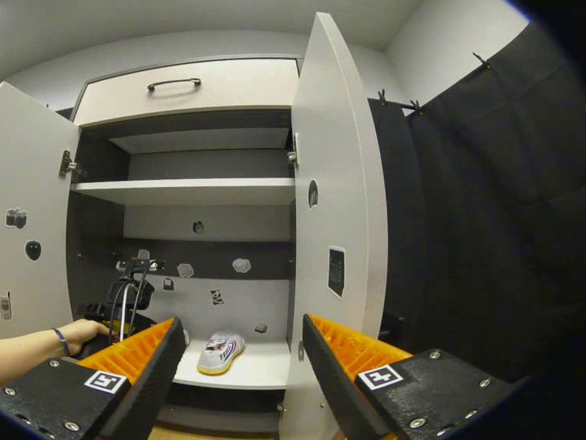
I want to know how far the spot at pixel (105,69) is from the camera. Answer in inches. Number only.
39.5

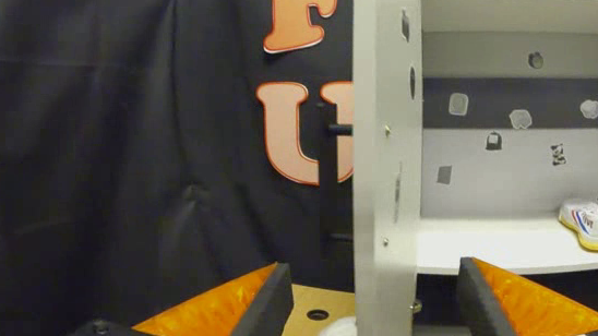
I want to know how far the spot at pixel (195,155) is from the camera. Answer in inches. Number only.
43.1

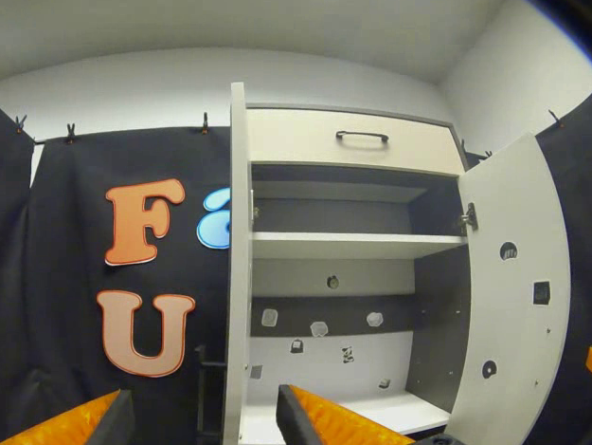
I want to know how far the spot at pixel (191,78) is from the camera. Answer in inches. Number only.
68.1

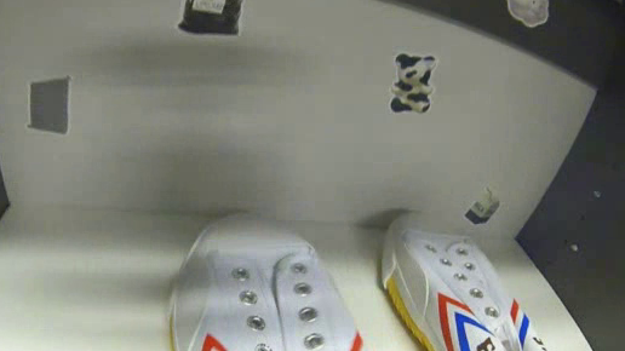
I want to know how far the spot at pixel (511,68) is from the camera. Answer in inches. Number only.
11.1

